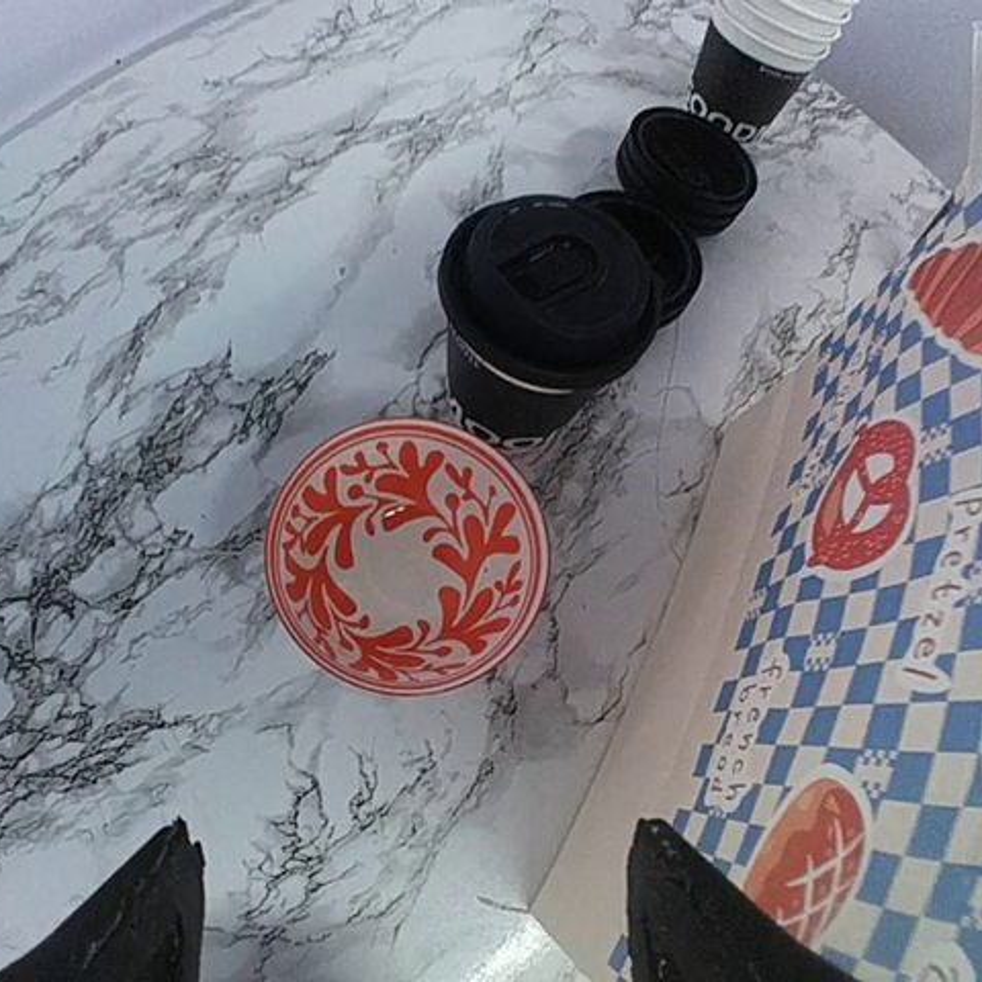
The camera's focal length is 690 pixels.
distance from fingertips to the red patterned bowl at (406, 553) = 229mm
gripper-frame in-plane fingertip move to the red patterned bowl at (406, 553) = 2mm to the left and 66mm down
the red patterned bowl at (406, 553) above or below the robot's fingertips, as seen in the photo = above
